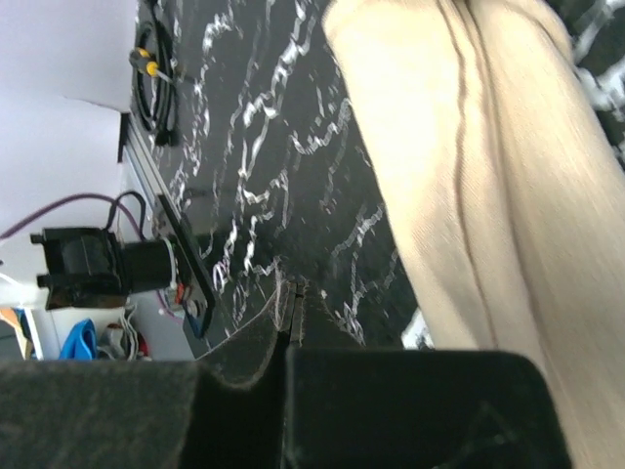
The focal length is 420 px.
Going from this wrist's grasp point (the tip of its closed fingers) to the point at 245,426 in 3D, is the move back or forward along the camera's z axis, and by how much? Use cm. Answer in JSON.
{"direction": "back", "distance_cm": 9.9}

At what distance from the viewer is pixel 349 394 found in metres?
0.031

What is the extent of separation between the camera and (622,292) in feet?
0.426

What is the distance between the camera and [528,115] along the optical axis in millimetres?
142

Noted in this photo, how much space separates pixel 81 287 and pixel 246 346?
0.411 meters

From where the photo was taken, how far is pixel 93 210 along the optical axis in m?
0.764

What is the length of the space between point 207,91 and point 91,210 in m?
0.473

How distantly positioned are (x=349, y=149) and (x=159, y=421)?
0.227 m

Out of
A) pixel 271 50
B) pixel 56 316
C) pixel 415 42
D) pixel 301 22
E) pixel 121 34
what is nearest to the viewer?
pixel 415 42

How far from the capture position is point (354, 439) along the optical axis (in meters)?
0.029

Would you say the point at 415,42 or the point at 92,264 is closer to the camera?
the point at 415,42

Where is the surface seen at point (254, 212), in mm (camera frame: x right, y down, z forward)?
(-48, -18, 352)

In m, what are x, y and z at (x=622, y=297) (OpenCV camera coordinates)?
(0.097, 0.020, 0.130)

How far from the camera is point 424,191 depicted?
0.536ft

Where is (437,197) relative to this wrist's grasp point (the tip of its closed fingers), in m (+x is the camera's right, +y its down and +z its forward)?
(0.053, -0.033, 0.010)

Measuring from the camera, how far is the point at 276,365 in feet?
0.248

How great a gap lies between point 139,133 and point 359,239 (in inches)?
19.29

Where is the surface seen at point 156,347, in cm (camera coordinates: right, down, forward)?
(-24.6, 17.8, 66.9)

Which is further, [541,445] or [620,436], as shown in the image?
[620,436]

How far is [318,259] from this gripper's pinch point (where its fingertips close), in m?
0.134

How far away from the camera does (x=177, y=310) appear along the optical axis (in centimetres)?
55.5

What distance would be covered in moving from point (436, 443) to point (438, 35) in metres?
0.169

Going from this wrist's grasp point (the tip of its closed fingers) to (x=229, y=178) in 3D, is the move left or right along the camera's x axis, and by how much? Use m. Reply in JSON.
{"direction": "left", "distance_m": 0.069}

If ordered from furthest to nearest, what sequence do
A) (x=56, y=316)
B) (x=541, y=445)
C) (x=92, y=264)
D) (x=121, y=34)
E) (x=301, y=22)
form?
(x=56, y=316) → (x=121, y=34) → (x=92, y=264) → (x=301, y=22) → (x=541, y=445)

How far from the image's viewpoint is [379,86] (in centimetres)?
18.8

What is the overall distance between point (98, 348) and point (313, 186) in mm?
581

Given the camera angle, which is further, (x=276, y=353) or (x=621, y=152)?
(x=621, y=152)
